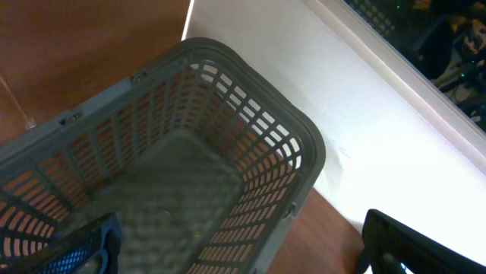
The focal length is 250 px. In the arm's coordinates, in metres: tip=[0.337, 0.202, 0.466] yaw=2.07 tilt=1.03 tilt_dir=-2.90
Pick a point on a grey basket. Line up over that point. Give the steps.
Grey basket: pixel (198, 95)
Spot straight below the gripper: (145, 266)
Error right in the image ≈ 0.033 m
Error up in the image ≈ 0.310 m
Image right, in the arm's axes = (cos(yaw), sin(yaw)) = (cos(2.07), sin(2.07)) = (-0.479, 0.878)
Image up, in the arm's axes = (-sin(yaw), cos(yaw)) = (-0.878, -0.479)
Move = error right · image right + error up · image up = 0.033 · (-0.479, 0.878) + 0.310 · (-0.878, -0.479) = (-0.288, -0.120) m
New position = tip + move = (0.337, 0.202) + (-0.288, -0.120) = (0.049, 0.082) m
Distance to move = √((-0.288)² + (-0.120)²) = 0.312 m
Lined up before moving (within 0.02 m)? 0.312 ≥ 0.02, so no
